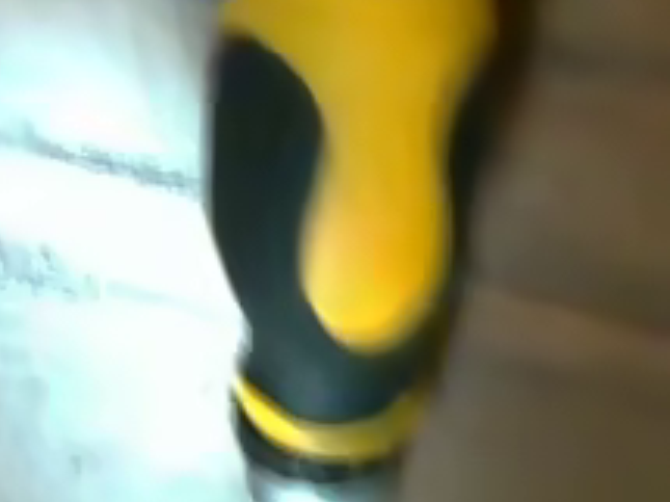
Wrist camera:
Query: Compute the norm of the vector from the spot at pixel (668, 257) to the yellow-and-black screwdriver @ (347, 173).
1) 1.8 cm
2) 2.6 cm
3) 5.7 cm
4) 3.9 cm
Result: 3
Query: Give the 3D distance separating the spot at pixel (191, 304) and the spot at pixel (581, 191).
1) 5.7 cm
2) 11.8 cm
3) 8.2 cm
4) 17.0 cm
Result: 1
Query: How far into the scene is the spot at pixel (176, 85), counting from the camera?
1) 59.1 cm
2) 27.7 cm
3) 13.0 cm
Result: 3
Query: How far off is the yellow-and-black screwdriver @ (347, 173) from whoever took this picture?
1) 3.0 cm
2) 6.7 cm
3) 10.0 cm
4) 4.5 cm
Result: 3
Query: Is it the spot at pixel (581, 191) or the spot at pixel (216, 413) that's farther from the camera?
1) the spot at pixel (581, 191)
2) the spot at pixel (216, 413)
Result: 2
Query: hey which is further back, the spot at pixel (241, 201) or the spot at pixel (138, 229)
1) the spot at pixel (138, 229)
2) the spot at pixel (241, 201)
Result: 1
